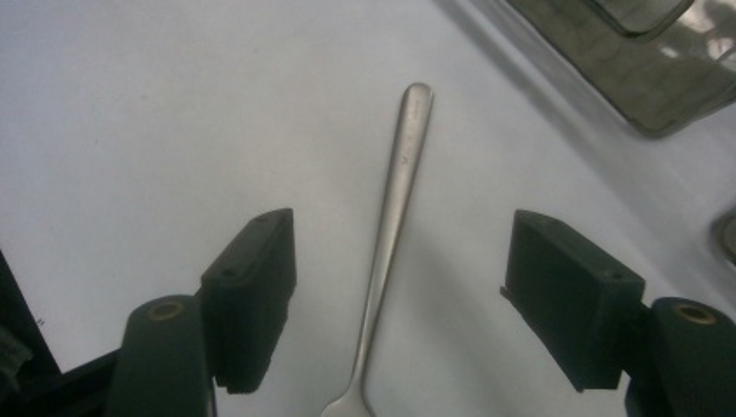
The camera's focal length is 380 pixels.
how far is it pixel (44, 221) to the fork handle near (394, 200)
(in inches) Roughly 6.2 inches in a straight line.
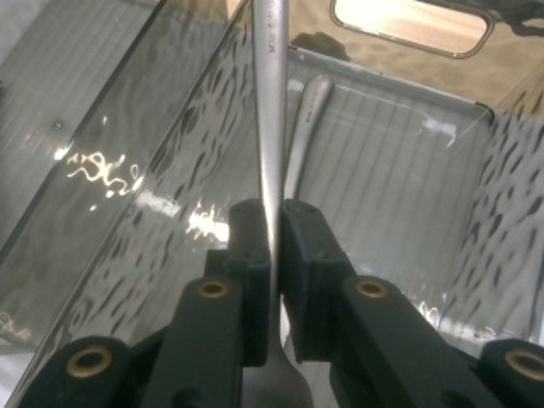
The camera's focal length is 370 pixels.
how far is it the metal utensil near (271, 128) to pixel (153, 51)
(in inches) Roughly 5.1 inches in a straight line.
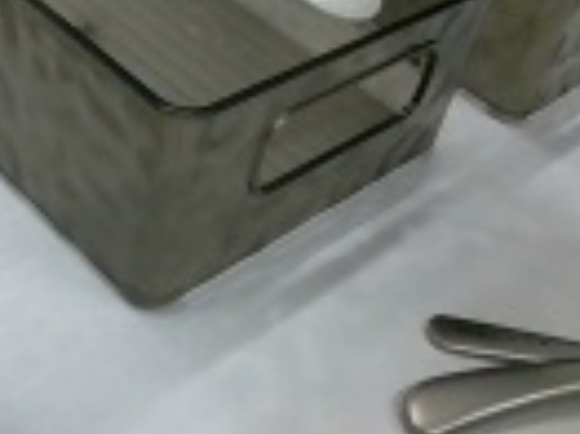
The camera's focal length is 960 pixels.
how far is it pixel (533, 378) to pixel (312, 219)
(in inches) Roughly 3.5 inches in a straight line.
